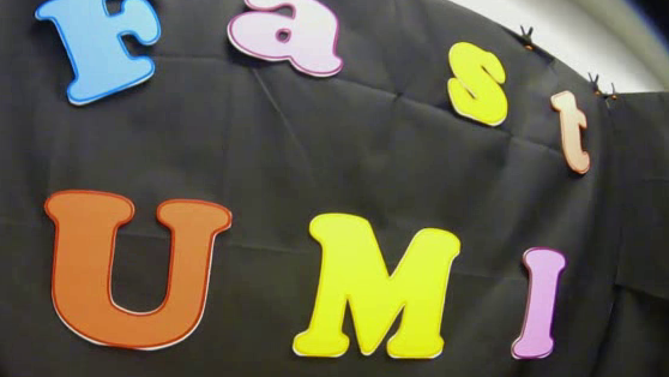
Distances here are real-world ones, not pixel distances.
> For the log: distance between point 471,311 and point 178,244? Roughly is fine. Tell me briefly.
The distance of point 471,311 from point 178,244 is about 63 cm.
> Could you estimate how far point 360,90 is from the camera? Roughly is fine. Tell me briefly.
Point 360,90 is at a depth of 72 cm.
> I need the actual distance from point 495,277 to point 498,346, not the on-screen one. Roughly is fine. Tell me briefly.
distance from point 495,277 to point 498,346 is roughly 17 cm
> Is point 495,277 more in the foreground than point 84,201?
No
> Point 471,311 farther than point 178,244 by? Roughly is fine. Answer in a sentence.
Point 471,311 is more remote from the camera than point 178,244 by 20 cm.
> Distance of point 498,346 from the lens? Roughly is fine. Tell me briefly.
Along the camera's viewing axis, point 498,346 is 78 cm out.
